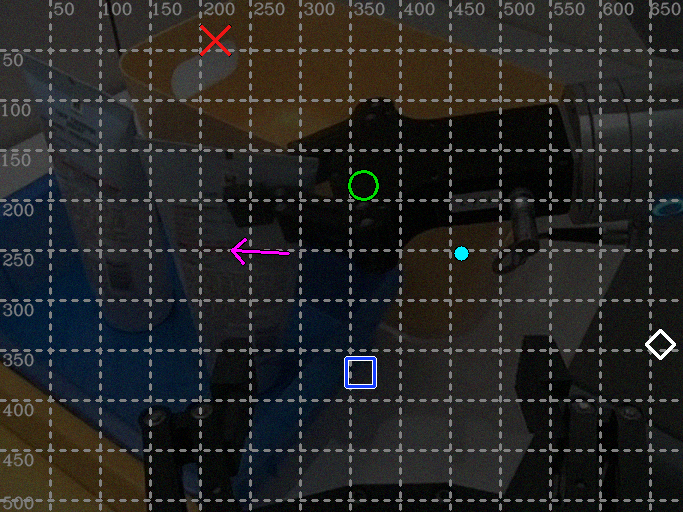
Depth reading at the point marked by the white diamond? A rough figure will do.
1116mm.
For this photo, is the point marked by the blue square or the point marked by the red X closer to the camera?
The point marked by the blue square.
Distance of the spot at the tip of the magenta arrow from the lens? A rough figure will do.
282mm.
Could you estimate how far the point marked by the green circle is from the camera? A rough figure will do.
235mm.
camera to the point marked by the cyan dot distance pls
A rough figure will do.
366mm.
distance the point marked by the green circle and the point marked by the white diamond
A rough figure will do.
1083mm.
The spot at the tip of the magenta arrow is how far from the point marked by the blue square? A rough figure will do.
173mm.
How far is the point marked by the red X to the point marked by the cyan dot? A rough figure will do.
268mm.
